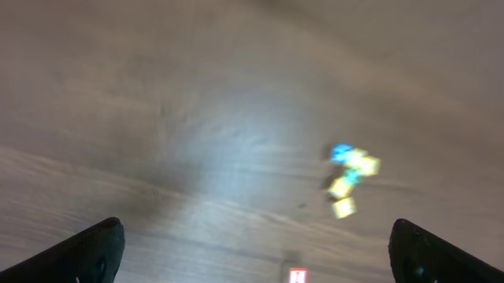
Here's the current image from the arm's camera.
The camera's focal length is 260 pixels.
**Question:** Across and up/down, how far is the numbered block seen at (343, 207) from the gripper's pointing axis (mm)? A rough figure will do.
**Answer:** 162mm right and 233mm down

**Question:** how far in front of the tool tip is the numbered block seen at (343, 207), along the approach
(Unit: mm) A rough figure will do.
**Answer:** 289mm

